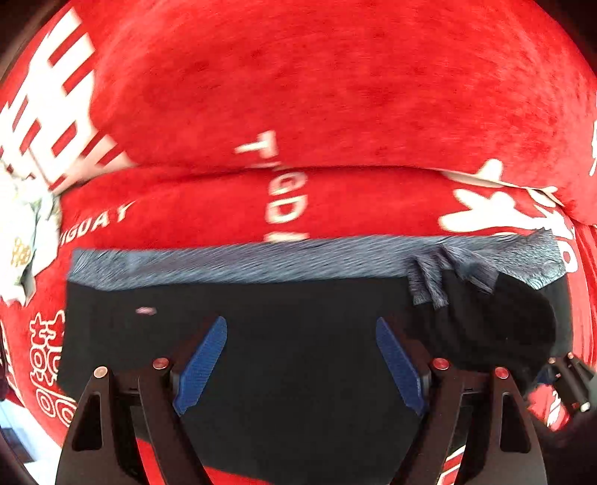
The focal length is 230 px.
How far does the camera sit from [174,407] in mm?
54

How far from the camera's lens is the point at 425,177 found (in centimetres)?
18.7

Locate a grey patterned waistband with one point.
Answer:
(261, 261)

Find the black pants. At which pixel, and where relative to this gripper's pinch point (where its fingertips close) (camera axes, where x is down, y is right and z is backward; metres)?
[291,358], offset (0.032, -0.005, -0.005)

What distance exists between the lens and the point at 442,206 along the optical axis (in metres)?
0.183

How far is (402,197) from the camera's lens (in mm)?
187

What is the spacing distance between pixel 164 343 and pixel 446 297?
221mm

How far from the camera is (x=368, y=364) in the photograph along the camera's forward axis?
0.131 metres

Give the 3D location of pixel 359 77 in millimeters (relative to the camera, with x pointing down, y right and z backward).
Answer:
(-96, 33, -95)

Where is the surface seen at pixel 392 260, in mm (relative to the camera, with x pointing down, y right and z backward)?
(6, 72, -169)

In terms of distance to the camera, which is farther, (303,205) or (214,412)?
(303,205)

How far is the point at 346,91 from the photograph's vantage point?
0.104 meters

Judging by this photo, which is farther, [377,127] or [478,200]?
[478,200]

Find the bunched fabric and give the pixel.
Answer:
[496, 321]

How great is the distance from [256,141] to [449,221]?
0.586 ft

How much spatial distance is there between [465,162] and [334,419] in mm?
216

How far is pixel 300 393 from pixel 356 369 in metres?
0.038

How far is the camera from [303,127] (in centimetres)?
12.7

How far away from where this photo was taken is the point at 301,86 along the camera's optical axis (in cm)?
10.3

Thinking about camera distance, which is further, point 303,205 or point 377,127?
point 303,205
